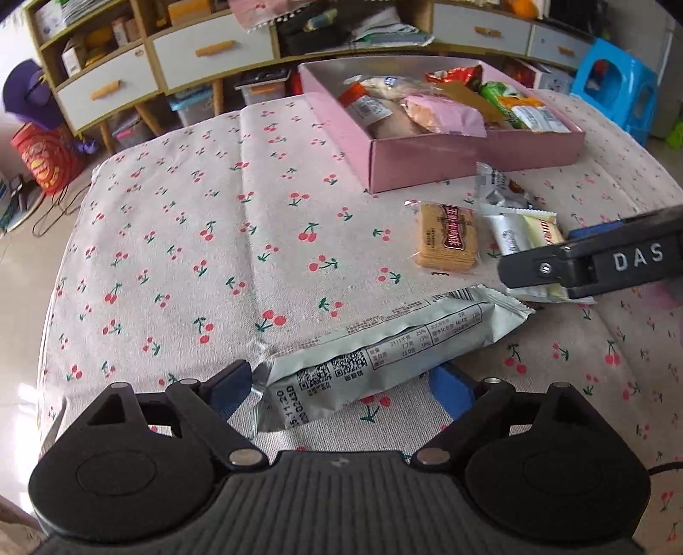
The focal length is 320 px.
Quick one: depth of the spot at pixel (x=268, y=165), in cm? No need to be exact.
Approximately 25 cm.
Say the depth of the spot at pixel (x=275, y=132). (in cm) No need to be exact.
Approximately 28 cm.
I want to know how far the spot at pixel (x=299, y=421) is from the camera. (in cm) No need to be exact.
Approximately 12 cm.
